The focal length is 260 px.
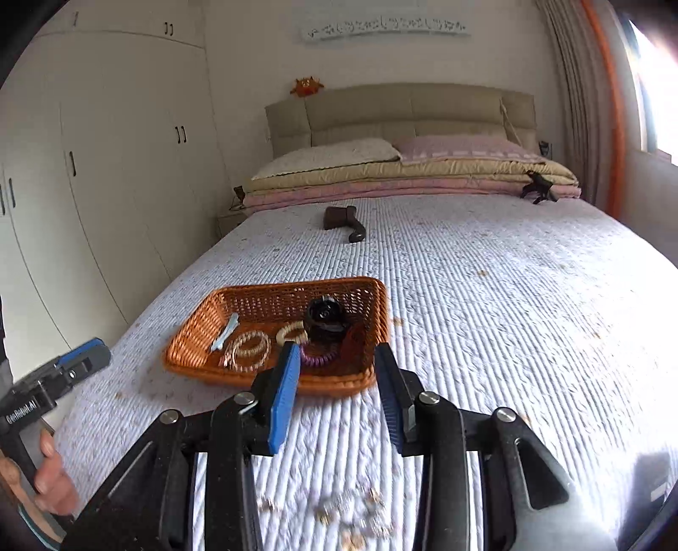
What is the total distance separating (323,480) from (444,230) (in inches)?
25.60

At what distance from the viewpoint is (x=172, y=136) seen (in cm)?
123.4

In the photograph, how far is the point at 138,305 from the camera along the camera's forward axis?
1.079m

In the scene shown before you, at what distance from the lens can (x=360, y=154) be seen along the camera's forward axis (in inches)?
43.20

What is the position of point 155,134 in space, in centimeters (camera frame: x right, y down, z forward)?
(-110.3, -89.3, 109.3)

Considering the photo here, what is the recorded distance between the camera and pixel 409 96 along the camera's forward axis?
1290 mm

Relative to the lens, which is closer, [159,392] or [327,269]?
[159,392]

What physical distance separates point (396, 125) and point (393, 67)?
0.486 metres

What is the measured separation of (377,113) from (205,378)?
166.1cm

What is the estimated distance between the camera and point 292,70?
1384 mm

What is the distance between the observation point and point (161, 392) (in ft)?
0.996

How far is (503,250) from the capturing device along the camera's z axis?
1.723 feet

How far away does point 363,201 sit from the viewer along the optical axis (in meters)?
1.019

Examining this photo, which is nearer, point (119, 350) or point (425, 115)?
point (119, 350)

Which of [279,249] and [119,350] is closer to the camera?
[119,350]

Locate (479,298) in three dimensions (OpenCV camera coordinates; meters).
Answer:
(0.236, 0.027, 0.393)

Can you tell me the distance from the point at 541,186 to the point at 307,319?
3.783ft

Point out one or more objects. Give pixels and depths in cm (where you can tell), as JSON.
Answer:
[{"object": "black clip", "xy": [538, 187], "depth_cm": 84.0}, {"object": "pale blue clip", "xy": [225, 333], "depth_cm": 37.8}, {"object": "purple coil tie", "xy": [318, 359]}, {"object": "cream coil ring", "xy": [290, 333]}, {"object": "orange wicker basket", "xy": [191, 335], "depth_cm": 33.7}]
